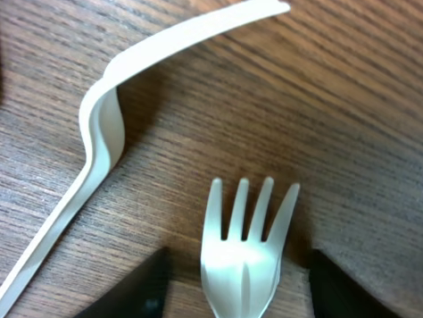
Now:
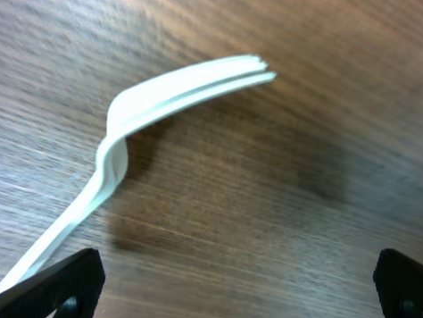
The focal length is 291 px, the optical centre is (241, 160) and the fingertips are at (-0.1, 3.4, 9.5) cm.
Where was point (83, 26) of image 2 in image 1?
[121, 16]
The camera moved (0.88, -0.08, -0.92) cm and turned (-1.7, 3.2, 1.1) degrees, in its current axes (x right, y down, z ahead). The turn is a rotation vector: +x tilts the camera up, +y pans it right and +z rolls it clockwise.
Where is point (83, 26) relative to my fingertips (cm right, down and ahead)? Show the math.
In image 1: (121, 16)
Lens distortion: small
Without the rotation = (121, 16) rotated by (1.7, -3.2, -1.1) degrees = (96, 4)
Parallax in y = 4 - 26 = -22 px
Pixels from centre = 4 - 160 = -156 px
Depth = (focal length × move down - pixels from centre × move ahead) / parallax = (291 × (-0.08) - (-156) × (-0.92)) / (-22) = (-23.28 - 143.52) / (-22) = -166.8 / (-22) = 7.6 cm
Right of the camera = (x - centre x) × depth / focal length = (83 - 241) × 7.6 / 291 = -4.1 cm
Down from the camera = (y - centre y) × depth / focal length = (26 - 160) × 7.6 / 291 = -3.5 cm
From the fingertips = (right, down, depth) - fingertips = (-4.1, -3.5, 7.6) - (-0.1, 3.4, 9.5) = (-4.0, -6.9, -1.9) cm
If I closed now, would that point be between the fingertips? no
